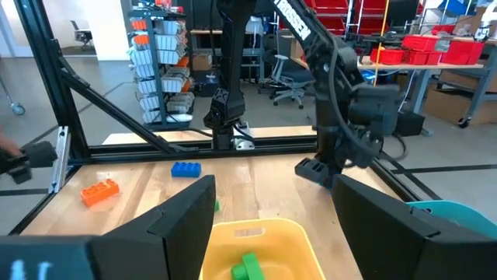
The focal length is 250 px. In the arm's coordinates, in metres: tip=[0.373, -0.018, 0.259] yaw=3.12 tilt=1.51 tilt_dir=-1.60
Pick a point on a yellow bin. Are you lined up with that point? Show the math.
Yellow bin: pixel (272, 237)
Where the gripper would land if lowered vertically: below the picture
Gap right in the picture ≈ 0.020 m
Gap up in the picture ≈ 0.177 m
Picture right, in the arm's axes = (cos(yaw), sin(yaw)) = (cos(3.12), sin(3.12)) = (-1.000, 0.022)
Picture up, in the arm's axes = (-sin(yaw), cos(yaw)) = (-0.022, -1.000)
Move = gap right × picture right + gap up × picture up = 0.020 × (-1.000, 0.022) + 0.177 × (-0.022, -1.000) = (-0.024, -0.177) m
Target = tip + move = (0.373, -0.018) + (-0.024, -0.177) = (0.349, -0.195) m
Distance to move = √((-0.024)² + (-0.177)²) = 0.179 m
Lined up (within 0.02 m)? 0.179 ≥ 0.02, so no
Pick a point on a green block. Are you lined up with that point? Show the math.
Green block: pixel (238, 269)
Where the gripper would land if lowered vertically: below the picture
Gap right in the picture ≈ -0.028 m
Gap up in the picture ≈ 0.150 m
Picture right, in the arm's axes = (cos(yaw), sin(yaw)) = (cos(3.12), sin(3.12)) = (-1.000, 0.022)
Picture up, in the arm's axes = (-sin(yaw), cos(yaw)) = (-0.022, -1.000)
Move = gap right × picture right + gap up × picture up = -0.028 × (-1.000, 0.022) + 0.150 × (-0.022, -1.000) = (0.025, -0.151) m
Target = tip + move = (0.373, -0.018) + (0.025, -0.151) = (0.398, -0.169) m
Distance to move = √(0.025² + (-0.151)²) = 0.153 m
Lined up (within 0.02 m)? 0.153 ≥ 0.02, so no
